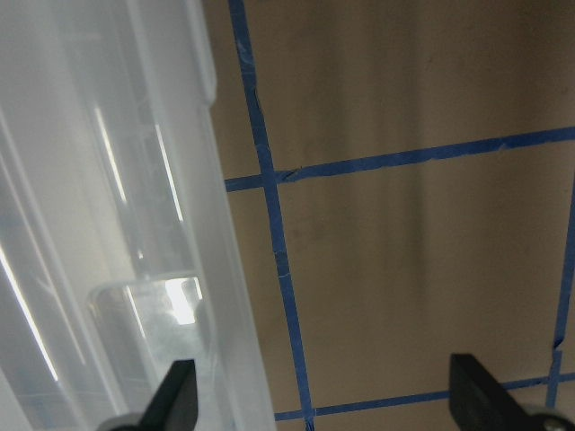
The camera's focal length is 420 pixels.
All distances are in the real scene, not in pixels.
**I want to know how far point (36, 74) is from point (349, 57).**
0.207 meters

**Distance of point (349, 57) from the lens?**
0.284 meters

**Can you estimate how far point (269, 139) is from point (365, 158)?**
0.073 meters

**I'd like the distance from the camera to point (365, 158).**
0.311 meters

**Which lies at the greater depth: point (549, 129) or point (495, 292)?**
point (495, 292)

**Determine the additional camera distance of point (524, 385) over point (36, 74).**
0.129 meters

